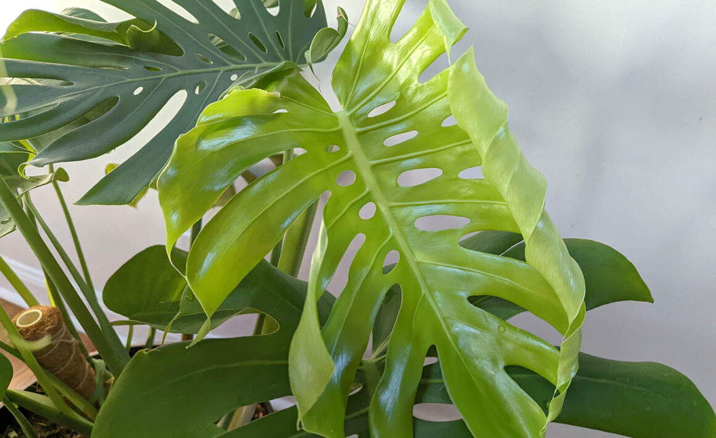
the plant stalk at [90, 299] depth (from camera) (mm):
827
farther one between the twine wrapping on pole and pixel [573, 218]:
pixel [573, 218]
the plant stalk at [90, 299] ↔ the twine wrapping on pole at [57, 348] distance (mm):
74
